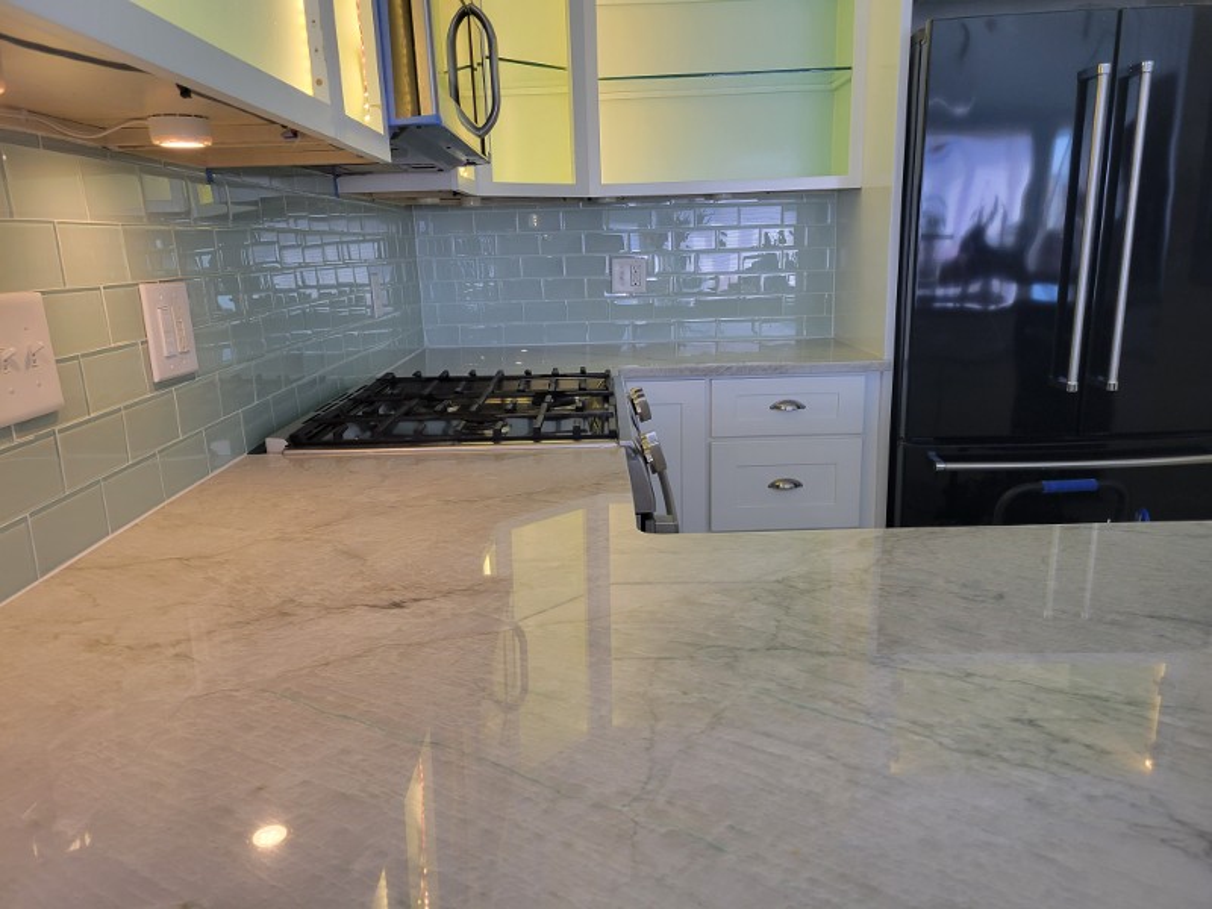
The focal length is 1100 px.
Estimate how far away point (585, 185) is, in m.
2.734
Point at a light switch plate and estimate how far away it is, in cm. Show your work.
Position in the image: (168, 329)
Opposite edges: (161, 282), (176, 377)
Apparent span = sqrt((176 - 161)^2 + (377 - 282)^2) = 96 px
Physical span ≈ 13.8 cm
Depth = focal length * physical span / apparent span = 1100 * 13.8 / 96 = 158.1 cm
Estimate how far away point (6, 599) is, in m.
1.271
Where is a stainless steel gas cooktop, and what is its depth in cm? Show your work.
Position in the image: (461, 414)
Opposite edges: (267, 441), (612, 402)
Apparent span = sqrt((612 - 267)^2 + (441 - 402)^2) = 347 px
Physical span ≈ 63.0 cm
Depth = focal length * physical span / apparent span = 1100 * 63.0 / 347 = 199.7 cm
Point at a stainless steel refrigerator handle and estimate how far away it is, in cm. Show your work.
Position in the image: (1130, 218)
Opposite edges: (1112, 388), (1146, 61)
Apparent span = sqrt((1146 - 1112)^2 + (388 - 61)^2) = 329 px
Physical span ≈ 67.3 cm
Depth = focal length * physical span / apparent span = 1100 * 67.3 / 329 = 225.0 cm
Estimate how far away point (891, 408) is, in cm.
254.5
